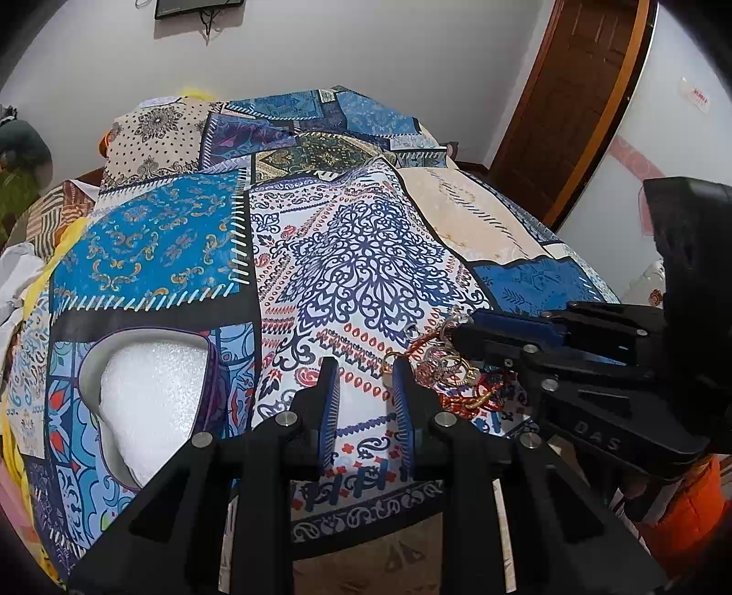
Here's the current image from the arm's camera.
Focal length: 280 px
What's farther from the viewpoint: the point at (x=508, y=248) or the point at (x=441, y=93)?
The point at (x=441, y=93)
Work out how far the point at (x=185, y=489) is from the camera's viewpoint. Measure in inches. A rough figure will do.
2 inches
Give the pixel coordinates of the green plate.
Not in the image
